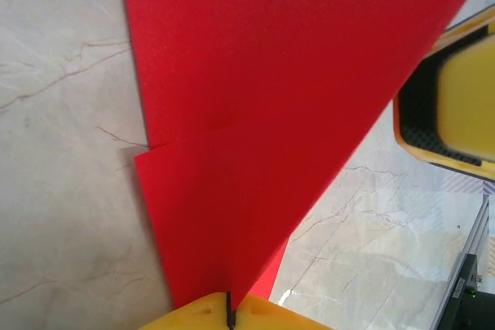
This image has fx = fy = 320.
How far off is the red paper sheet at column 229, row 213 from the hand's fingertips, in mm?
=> 33 millimetres
